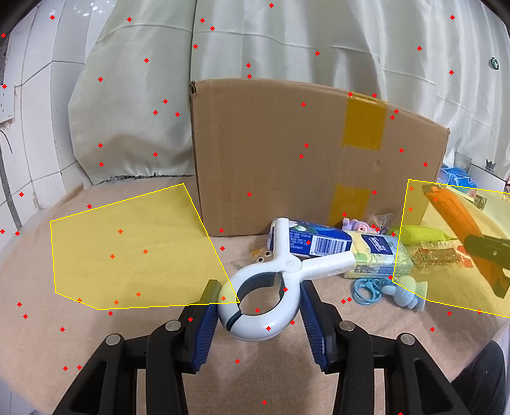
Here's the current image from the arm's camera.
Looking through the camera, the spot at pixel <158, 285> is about 17 centimeters away.
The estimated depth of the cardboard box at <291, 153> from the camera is 20 centimeters.
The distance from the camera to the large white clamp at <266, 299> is 16 centimeters.
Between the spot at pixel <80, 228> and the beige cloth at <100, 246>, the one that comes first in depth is the beige cloth at <100, 246>.
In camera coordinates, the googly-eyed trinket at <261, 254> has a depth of 19 centimeters.
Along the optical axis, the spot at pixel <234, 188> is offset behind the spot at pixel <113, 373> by 17 centimeters.
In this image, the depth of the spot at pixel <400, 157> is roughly 20 centimeters.
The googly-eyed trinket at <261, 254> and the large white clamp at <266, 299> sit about 4 centimeters from each other.
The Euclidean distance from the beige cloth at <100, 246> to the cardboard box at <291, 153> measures 24 centimeters.
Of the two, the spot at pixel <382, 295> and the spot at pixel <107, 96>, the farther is the spot at pixel <107, 96>.
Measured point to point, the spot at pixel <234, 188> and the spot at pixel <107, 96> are 31 centimeters apart.
